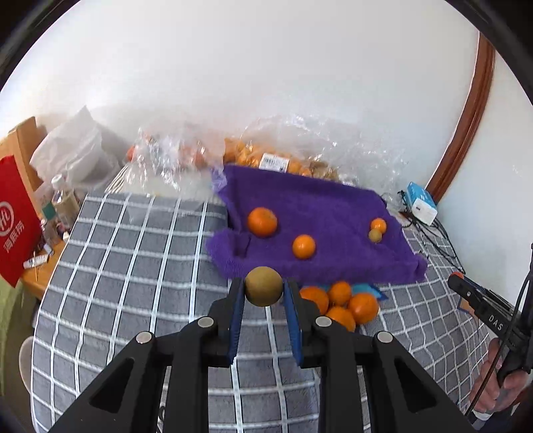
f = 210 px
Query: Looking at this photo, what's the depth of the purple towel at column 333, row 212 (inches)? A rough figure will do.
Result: That's 15 inches.
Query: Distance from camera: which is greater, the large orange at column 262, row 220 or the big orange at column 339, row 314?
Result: It's the large orange.
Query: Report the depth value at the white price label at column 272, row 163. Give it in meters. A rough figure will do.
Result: That's 0.41 meters.
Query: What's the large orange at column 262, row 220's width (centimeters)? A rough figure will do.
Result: Best guess: 4 centimeters.
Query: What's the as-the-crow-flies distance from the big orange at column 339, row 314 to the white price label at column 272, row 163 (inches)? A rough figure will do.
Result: Close to 13 inches.
